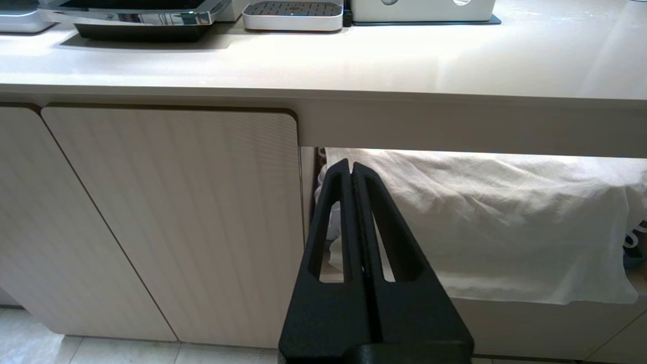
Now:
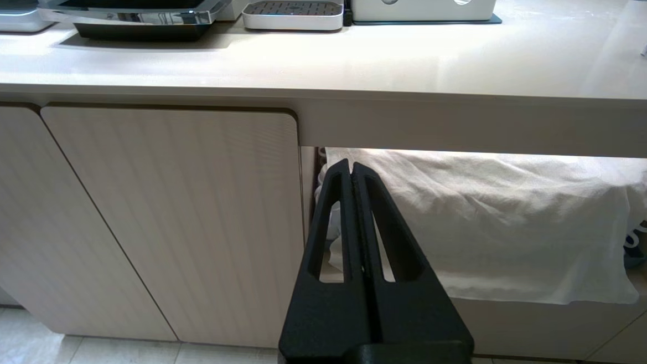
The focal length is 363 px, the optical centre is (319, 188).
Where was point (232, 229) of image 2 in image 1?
[232, 229]
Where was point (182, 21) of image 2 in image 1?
[182, 22]
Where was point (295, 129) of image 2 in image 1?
[295, 129]
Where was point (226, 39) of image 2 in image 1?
[226, 40]
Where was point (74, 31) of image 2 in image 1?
[75, 32]
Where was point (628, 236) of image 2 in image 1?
[627, 237]
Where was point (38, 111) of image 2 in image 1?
[38, 111]
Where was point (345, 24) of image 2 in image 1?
[344, 24]
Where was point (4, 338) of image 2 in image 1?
[4, 339]
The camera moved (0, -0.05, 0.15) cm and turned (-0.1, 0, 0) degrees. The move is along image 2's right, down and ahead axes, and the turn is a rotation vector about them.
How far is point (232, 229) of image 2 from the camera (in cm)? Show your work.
In image 1: (232, 229)
Lens distortion: small
Corrected for the turn = (232, 229) rotated by (0.1, 0, 0) degrees = (232, 228)
Disparity in y = 228 − 229 = -1 px, too small to triangulate
Estimated depth ≈ 72.6 cm
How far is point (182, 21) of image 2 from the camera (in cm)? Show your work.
In image 1: (182, 22)
Lens distortion: small
Corrected for the turn = (182, 22) rotated by (0.1, 0, 0) degrees = (182, 21)
Disparity in x = 182 − 182 = 0 px, too small to triangulate
Estimated depth ≈ 59.3 cm
